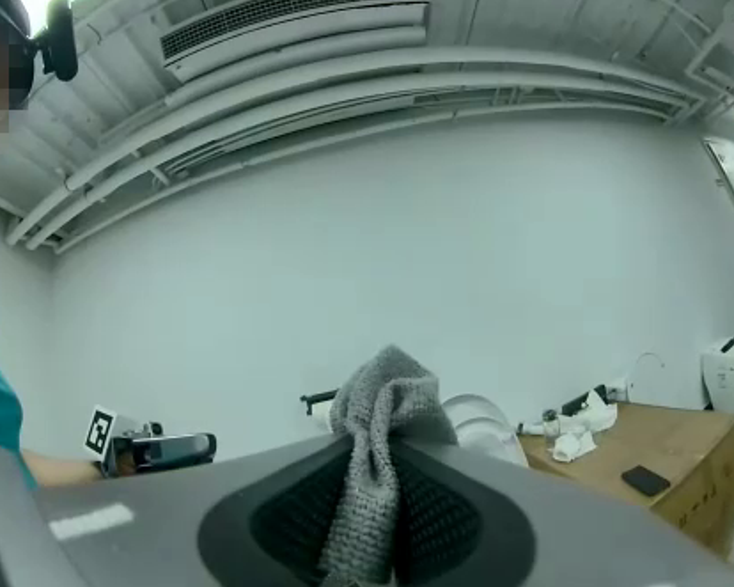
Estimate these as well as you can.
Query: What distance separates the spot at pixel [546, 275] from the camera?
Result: Approx. 4.2 feet
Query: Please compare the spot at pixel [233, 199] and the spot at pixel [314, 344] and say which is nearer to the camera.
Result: The spot at pixel [314, 344]
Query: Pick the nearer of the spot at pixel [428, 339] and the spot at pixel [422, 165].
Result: The spot at pixel [428, 339]
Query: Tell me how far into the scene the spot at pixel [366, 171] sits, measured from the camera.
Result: Approx. 4.9 feet
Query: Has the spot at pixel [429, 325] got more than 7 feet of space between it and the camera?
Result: No
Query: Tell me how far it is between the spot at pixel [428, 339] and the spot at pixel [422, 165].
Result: Approx. 3.3 feet
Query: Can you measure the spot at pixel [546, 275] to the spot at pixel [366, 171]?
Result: Approx. 3.9 feet
